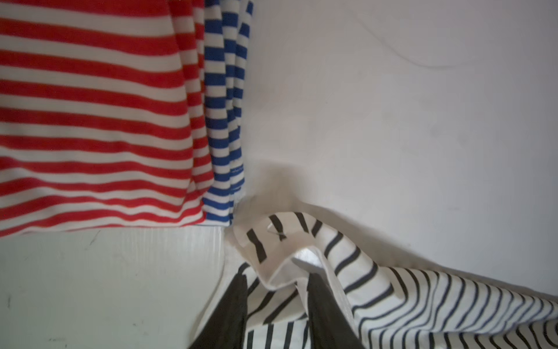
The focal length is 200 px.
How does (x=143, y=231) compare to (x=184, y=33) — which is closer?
(x=184, y=33)

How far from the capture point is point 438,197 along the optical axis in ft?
0.518

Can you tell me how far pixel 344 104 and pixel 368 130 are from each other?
2.5cm

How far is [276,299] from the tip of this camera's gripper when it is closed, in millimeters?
74

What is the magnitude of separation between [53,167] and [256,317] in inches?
5.86

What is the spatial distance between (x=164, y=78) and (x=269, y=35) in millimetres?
61

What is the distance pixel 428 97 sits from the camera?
128mm

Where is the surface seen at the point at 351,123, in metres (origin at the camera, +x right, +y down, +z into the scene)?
(0.048, -0.031, 0.127)

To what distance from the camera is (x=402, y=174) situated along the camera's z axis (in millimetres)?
146

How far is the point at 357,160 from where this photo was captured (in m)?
0.137

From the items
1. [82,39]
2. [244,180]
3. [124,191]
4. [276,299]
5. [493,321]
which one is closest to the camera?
[82,39]

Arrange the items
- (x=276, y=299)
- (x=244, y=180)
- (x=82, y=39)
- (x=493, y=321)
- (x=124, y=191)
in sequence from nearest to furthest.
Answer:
(x=82, y=39)
(x=124, y=191)
(x=244, y=180)
(x=276, y=299)
(x=493, y=321)

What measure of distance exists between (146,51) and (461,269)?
0.291 meters

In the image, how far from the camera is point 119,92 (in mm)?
74

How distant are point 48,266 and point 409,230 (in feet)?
0.899

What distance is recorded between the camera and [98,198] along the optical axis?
0.094 metres

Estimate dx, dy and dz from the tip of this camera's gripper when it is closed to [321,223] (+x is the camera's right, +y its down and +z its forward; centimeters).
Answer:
(3.2, -1.8, 4.8)

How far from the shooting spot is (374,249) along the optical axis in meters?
0.169

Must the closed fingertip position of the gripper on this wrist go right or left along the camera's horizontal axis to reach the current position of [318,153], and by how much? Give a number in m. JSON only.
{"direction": "right", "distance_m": 0.028}

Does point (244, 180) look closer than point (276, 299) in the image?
Yes

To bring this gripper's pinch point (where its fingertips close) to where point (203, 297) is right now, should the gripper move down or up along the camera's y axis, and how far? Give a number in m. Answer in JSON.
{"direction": "down", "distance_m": 0.046}

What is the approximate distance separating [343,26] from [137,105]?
11.0cm

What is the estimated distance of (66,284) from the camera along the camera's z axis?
0.140m

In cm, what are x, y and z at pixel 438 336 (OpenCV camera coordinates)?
(16.9, 16.0, 20.4)

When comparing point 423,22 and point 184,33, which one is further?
point 423,22

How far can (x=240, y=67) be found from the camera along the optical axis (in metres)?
0.105

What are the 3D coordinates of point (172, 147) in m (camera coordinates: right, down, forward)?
(-0.047, -0.011, 0.086)
